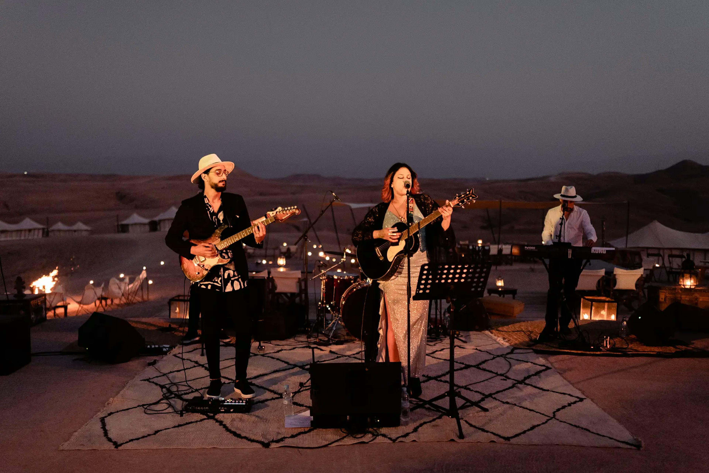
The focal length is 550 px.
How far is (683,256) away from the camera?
38.1 feet

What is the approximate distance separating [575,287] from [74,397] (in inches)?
232

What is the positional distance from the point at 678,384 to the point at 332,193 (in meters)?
3.95

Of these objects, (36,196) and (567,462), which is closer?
(567,462)

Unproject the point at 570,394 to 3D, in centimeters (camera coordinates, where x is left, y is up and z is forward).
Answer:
(-196, -144, 499)

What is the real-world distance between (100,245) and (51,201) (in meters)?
37.5

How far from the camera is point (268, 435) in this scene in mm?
4047

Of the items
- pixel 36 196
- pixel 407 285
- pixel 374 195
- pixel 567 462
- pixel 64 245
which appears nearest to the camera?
pixel 567 462

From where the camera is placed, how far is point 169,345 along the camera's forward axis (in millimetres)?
7004

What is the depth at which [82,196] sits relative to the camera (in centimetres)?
6159

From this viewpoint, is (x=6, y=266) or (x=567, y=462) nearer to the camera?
(x=567, y=462)

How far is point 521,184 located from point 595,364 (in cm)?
6618

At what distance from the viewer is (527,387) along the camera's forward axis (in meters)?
5.21

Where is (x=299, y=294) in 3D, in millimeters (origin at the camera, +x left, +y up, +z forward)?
(891, -950, 8961)

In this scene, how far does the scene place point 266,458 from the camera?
3.67m

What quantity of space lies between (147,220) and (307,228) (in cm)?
3310

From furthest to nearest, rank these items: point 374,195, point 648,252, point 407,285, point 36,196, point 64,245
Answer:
1. point 374,195
2. point 36,196
3. point 64,245
4. point 648,252
5. point 407,285

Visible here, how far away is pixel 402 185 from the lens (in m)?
4.44

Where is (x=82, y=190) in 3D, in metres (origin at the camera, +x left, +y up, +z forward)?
(32.11, 5.43, 64.75)

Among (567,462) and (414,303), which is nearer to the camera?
(567,462)

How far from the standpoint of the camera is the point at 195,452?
3.77 m

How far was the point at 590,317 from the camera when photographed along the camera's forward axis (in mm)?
8102

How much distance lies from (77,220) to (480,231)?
110 ft
